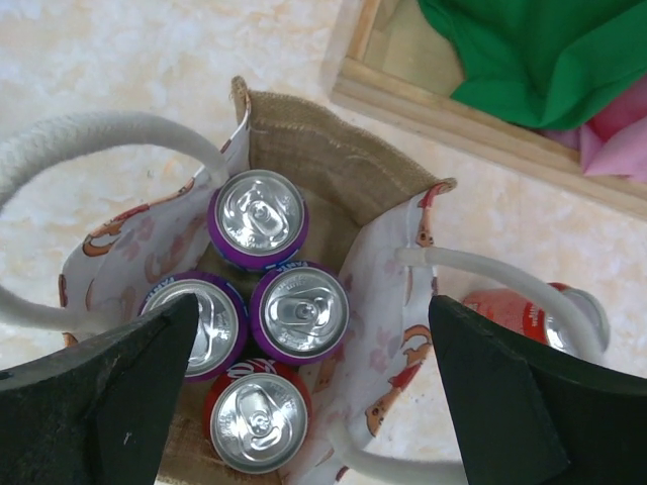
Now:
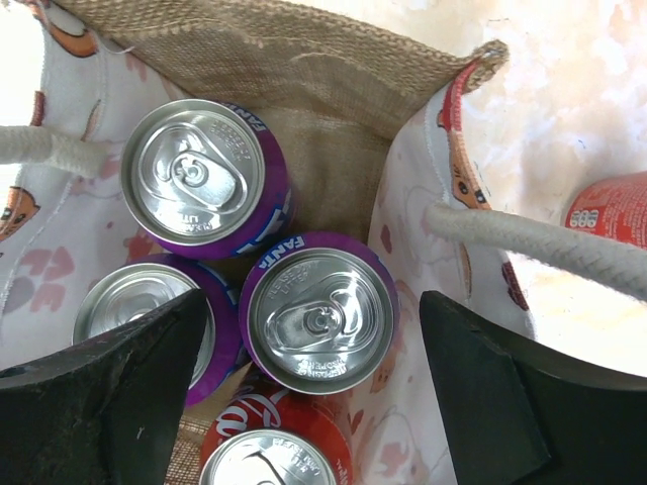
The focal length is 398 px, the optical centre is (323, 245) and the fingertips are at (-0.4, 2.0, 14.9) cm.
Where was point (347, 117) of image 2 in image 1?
[340, 201]
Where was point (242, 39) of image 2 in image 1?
[327, 140]
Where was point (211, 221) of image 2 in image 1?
[262, 244]
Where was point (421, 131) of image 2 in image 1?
[403, 210]
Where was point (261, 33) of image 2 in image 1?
[342, 140]
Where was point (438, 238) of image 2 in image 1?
[395, 273]
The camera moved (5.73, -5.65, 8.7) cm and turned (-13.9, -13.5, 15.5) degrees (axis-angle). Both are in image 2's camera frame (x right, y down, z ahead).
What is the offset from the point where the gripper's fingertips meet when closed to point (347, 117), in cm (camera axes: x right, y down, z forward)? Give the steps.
In image 1: (340, 201)
Lens distortion: small
Corrected for the turn = (340, 201) rotated by (13.9, 13.5, -15.5) degrees = (412, 79)
Parallax in x = 412 - 347 = 65 px
Pixels from centre = 412 - 323 = 89 px
Depth = (focal length × move right - pixels from centre × move ahead) / parallax = (398 × 5.73 - 89 × 8.7) / 65 = (2280.54 - 774.3) / 65 = 1506.24 / 65 = 23.2 cm
Right of the camera = (x - centre x) × depth / focal length = (347 - 323) × 23.2 / 398 = 1.4 cm
Down from the camera = (y - centre y) × depth / focal length = (117 - 245) × 23.2 / 398 = -7.5 cm
Offset = (right, down, depth) - fingertips = (1.4, -7.5, 23.2) - (-0.4, 2.0, 14.9) = (1.8, -9.5, 8.3) cm
Would the fingertips close on that exact spot? no
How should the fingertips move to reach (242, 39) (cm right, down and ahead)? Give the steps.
In image 1: (327, 140)
Lens distortion: small
Corrected for the turn = (327, 140) rotated by (13.9, 13.5, -15.5) degrees = (381, 14)
Parallax in x = 381 - 242 = 139 px
Pixels from centre = 381 - 323 = 58 px
Depth = (focal length × move right - pixels from centre × move ahead) / parallax = (398 × 5.73 - 58 × 8.7) / 139 = (2280.54 - 504.6) / 139 = 1775.94 / 139 = 12.8 cm
Right of the camera = (x - centre x) × depth / focal length = (242 - 323) × 12.8 / 398 = -2.6 cm
Down from the camera = (y - centre y) × depth / focal length = (39 - 245) × 12.8 / 398 = -6.6 cm
Offset = (right, down, depth) - fingertips = (-2.6, -6.6, 12.8) - (-0.4, 2.0, 14.9) = (-2.2, -8.6, -2.1) cm
Would the fingertips close on that exact spot? no
